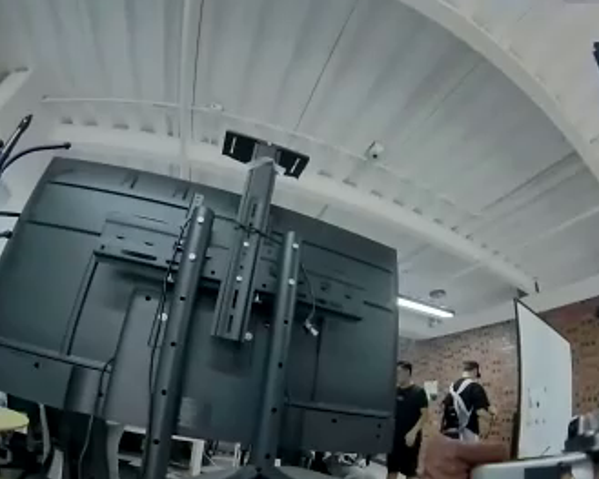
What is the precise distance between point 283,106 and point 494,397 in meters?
3.822

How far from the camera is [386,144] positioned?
2.084 m

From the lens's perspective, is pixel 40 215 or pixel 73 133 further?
pixel 73 133

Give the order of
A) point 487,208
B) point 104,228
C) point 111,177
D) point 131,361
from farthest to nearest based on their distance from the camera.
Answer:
point 487,208, point 111,177, point 104,228, point 131,361

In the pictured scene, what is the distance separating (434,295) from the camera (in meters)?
3.168

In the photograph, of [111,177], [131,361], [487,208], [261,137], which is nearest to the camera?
[131,361]

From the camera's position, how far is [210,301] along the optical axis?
59.7 centimetres

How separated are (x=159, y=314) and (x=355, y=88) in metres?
1.774

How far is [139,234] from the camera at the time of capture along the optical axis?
559 millimetres

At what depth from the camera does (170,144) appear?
206.9 centimetres

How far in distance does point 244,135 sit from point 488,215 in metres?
2.569

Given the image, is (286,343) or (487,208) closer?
(286,343)

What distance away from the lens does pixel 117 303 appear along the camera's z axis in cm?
53.4

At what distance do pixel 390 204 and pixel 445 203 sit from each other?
498mm

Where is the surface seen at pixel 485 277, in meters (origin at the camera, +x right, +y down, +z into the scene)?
(2.341, 0.348, 3.266)

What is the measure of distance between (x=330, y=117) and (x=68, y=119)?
2058mm

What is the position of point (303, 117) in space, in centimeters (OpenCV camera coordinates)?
(4.1, -84.6, 196.1)

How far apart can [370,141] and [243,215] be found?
5.522 feet

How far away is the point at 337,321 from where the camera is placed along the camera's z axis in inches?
29.43

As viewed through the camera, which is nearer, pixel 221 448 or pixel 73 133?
pixel 73 133

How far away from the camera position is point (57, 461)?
2.046 ft

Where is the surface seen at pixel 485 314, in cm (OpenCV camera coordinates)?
(262.2, 87.0, 351.8)

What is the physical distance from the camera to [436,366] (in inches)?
156.75
